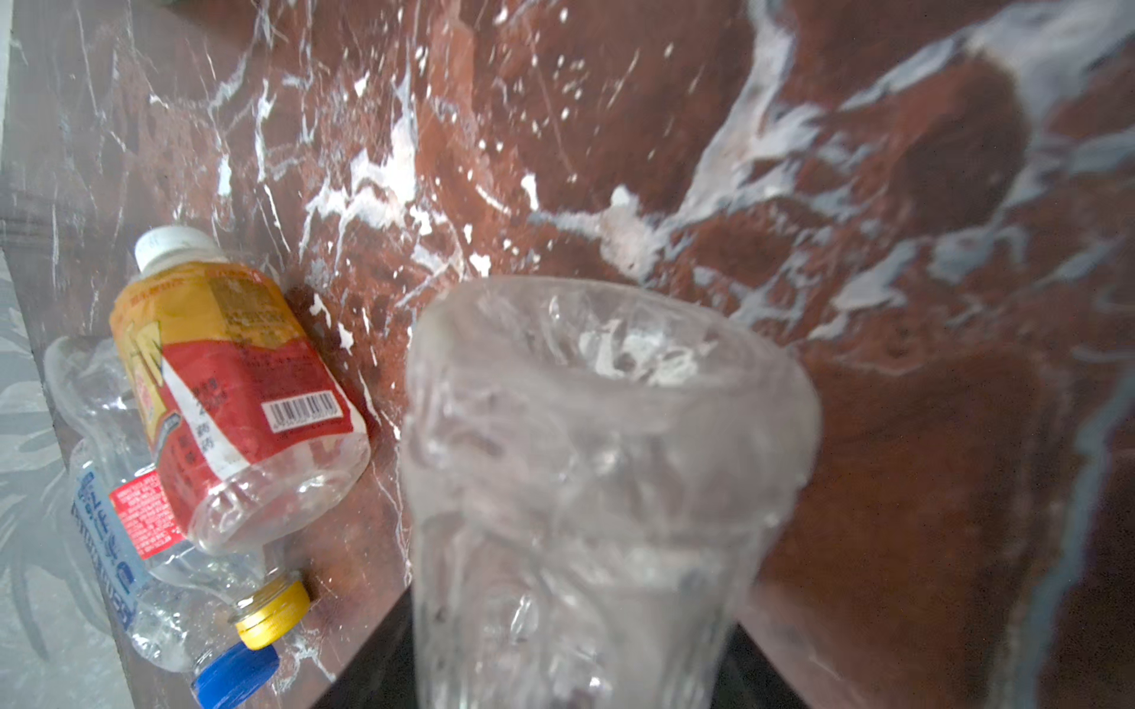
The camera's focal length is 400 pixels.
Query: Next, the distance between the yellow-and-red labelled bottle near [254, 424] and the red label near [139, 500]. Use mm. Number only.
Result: 94
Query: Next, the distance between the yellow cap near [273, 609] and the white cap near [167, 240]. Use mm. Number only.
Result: 169
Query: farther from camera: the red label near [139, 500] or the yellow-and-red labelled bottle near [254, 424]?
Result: red label
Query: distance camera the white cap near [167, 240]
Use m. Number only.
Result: 0.175
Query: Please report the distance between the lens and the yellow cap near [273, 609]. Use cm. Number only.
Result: 19.8
